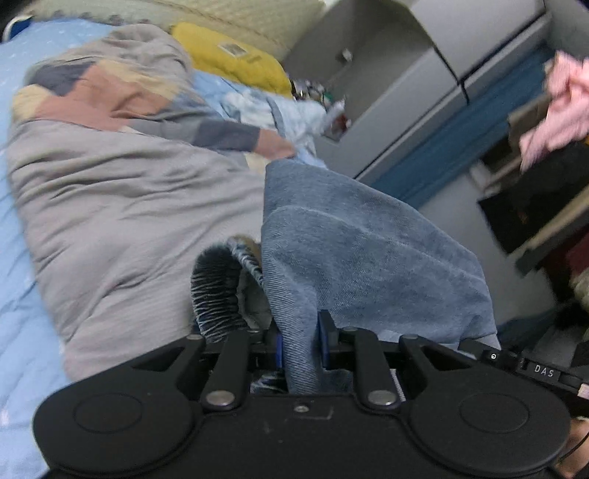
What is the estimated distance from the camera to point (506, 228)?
0.855 m

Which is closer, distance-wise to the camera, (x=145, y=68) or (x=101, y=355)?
(x=101, y=355)

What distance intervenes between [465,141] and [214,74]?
1.548m

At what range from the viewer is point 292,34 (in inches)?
43.52

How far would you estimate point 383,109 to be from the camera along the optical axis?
1.253 metres

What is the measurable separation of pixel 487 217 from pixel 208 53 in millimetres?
1281

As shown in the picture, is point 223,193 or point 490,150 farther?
point 490,150

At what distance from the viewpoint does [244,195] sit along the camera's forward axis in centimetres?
38.7

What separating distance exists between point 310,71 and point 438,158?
39.35 inches

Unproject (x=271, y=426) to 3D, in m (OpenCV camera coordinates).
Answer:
(-0.007, 0.042, 0.055)

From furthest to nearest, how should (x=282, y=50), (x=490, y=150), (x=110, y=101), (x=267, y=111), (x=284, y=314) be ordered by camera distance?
(x=490, y=150), (x=282, y=50), (x=267, y=111), (x=110, y=101), (x=284, y=314)

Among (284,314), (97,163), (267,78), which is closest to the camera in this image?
(284,314)

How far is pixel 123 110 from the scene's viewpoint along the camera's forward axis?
1.348 feet

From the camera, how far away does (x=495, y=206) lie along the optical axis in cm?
85.5

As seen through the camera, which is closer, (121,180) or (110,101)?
(121,180)

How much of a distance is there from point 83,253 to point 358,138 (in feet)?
4.743

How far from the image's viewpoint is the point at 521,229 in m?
0.811

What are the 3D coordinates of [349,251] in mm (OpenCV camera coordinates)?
(28, 1, 159)

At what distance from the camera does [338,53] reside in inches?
51.05

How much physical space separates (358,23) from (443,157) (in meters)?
1.022

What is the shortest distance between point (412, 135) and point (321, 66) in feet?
2.252

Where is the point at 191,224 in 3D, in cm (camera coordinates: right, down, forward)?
(-12.6, -3.0, 29.5)

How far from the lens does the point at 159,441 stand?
4.4 cm
